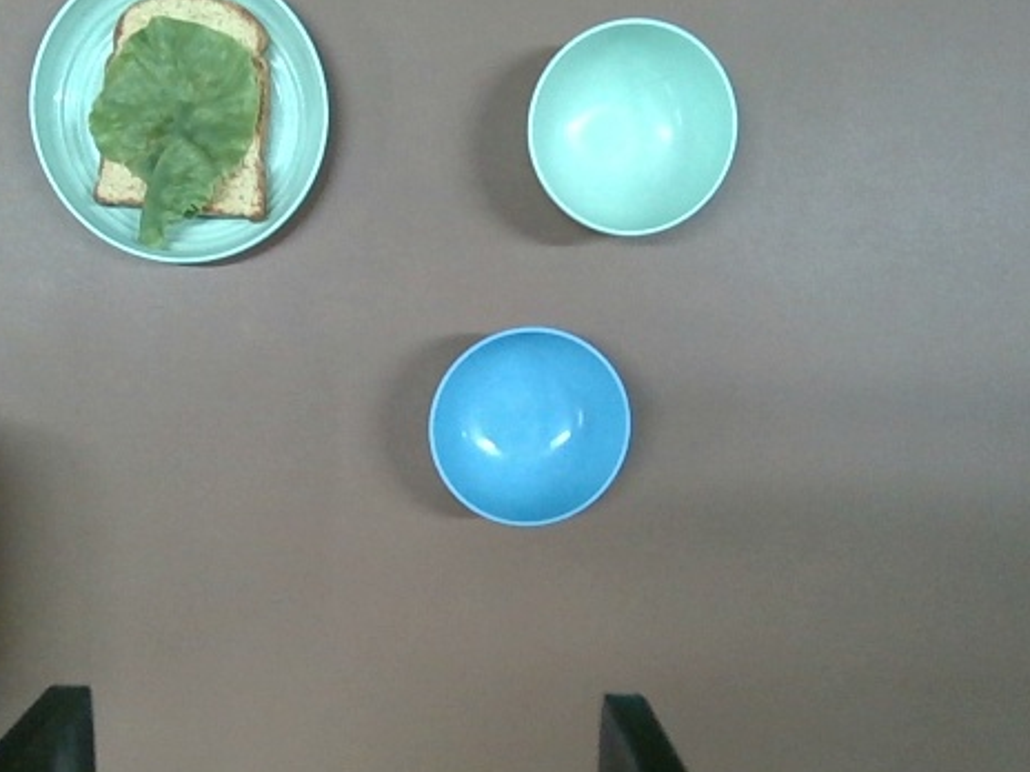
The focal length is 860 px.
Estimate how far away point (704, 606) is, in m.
0.654
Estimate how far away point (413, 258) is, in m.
0.613
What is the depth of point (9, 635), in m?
0.649
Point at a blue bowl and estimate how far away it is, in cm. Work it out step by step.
Location: (529, 429)
Edge pixels: (429, 425), (631, 425)
Apparent span = 631 - 429 = 202 px
Real span ≈ 13.7 cm
Depth = focal length · real span / apparent span = 860 · 13.7 / 202 = 58.3 cm
